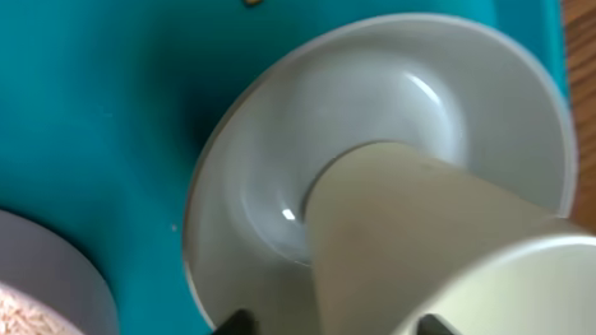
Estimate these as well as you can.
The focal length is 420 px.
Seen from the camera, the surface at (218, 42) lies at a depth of 14 cm.
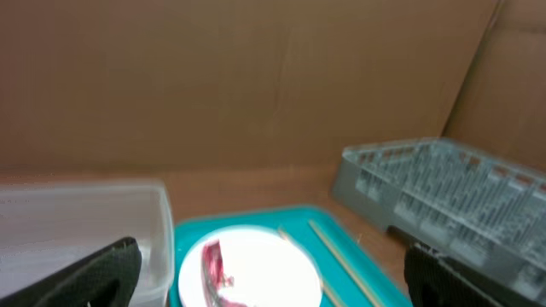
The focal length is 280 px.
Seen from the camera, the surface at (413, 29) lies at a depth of 74 cm.
